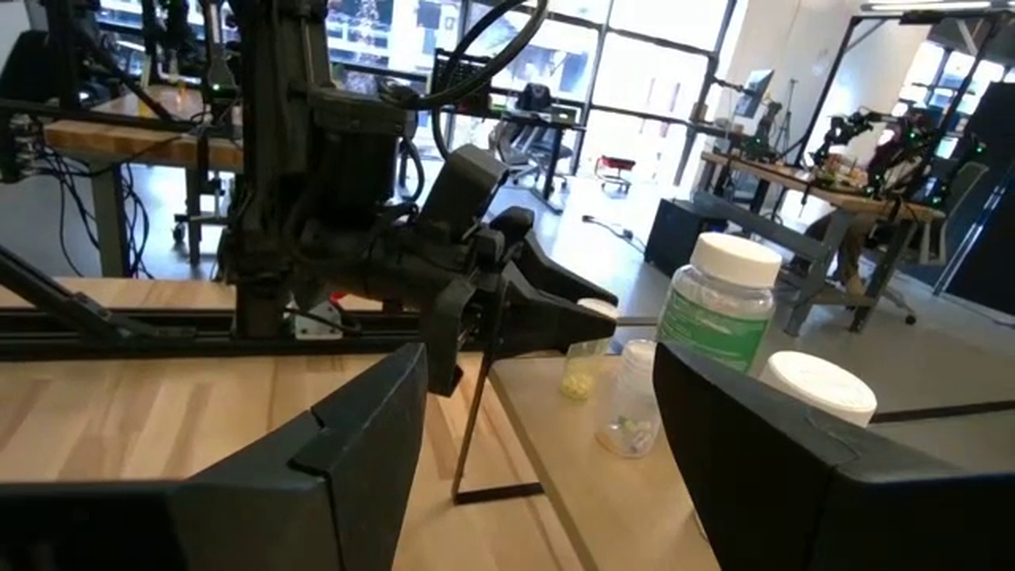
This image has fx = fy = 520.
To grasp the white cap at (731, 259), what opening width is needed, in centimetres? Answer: 5.0cm
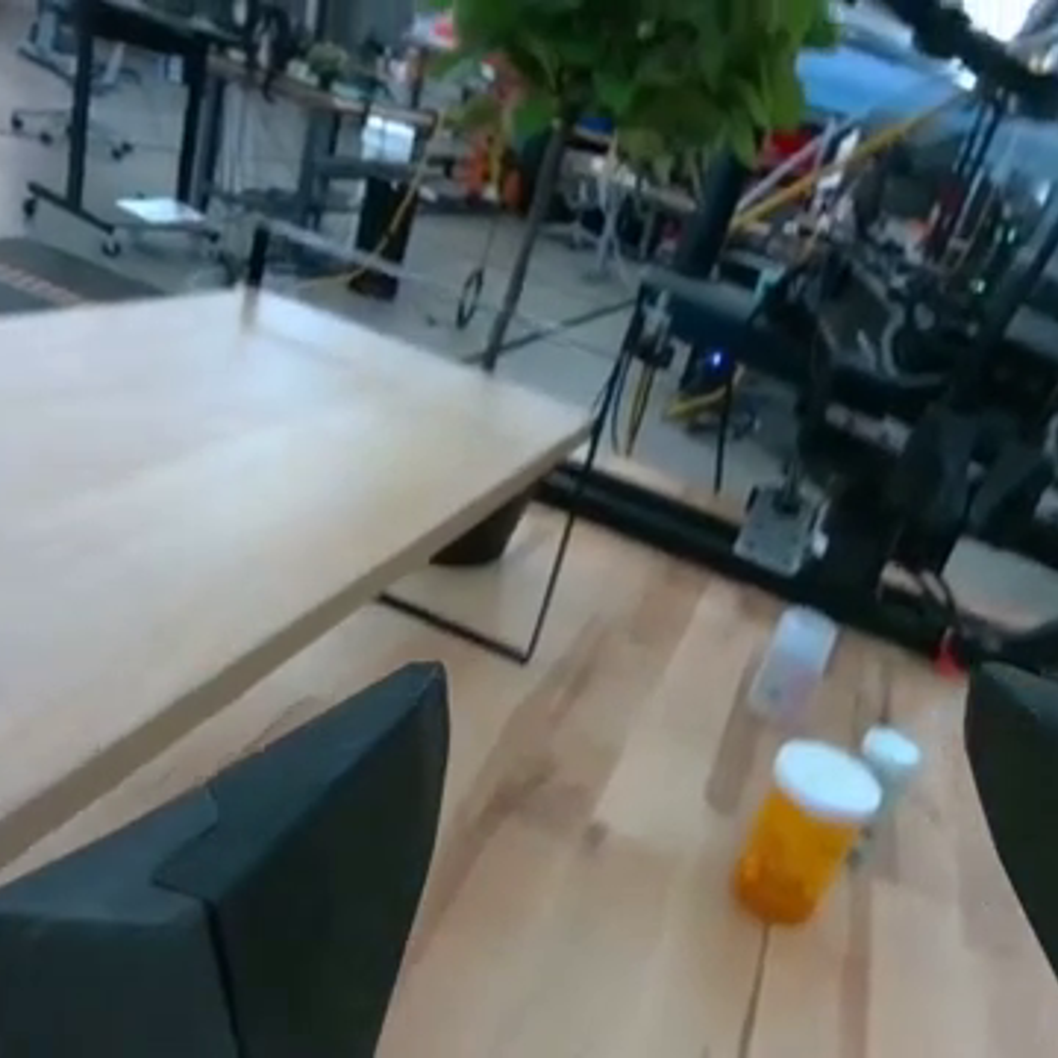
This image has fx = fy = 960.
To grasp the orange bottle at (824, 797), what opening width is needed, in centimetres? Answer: 3.8cm
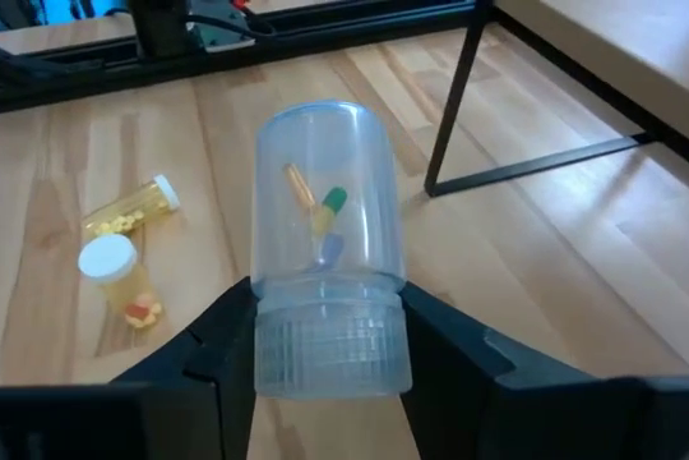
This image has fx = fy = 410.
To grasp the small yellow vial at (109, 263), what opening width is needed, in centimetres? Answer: 2.3cm
